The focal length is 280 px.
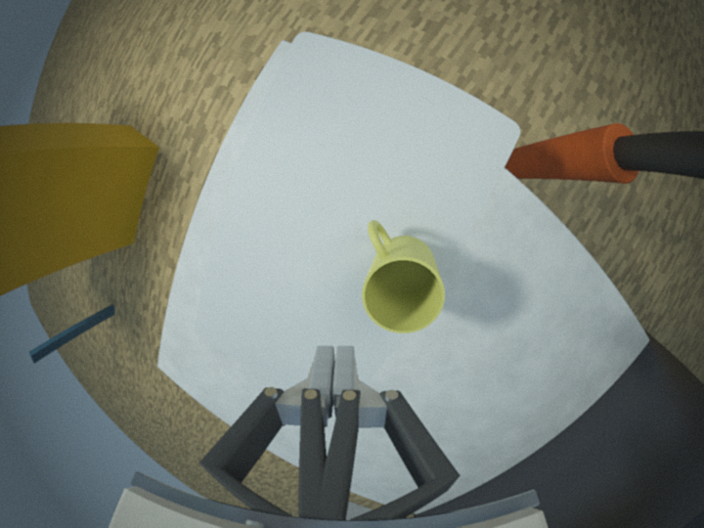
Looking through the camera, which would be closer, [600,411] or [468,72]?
[600,411]

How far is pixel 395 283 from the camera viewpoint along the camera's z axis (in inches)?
14.69

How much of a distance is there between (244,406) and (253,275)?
32.9 cm

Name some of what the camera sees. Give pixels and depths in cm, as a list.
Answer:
- mug [402, 283]: 37.1 cm

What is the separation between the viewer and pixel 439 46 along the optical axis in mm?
765

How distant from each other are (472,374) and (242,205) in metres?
0.45

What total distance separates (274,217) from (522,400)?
20.87 inches

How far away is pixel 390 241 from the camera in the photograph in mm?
333

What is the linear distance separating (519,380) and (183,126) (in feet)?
5.06

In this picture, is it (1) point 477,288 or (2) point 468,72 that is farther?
(2) point 468,72

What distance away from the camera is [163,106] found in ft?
3.36

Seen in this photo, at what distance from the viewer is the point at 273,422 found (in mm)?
89

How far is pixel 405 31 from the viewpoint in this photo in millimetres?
769

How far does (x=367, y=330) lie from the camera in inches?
16.04

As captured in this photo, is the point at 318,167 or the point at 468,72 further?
the point at 468,72

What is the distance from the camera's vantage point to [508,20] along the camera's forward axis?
0.66m

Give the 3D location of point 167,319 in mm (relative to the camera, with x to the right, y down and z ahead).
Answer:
(-401, 120, 500)

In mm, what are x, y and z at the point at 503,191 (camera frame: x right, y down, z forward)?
(196, -95, 313)
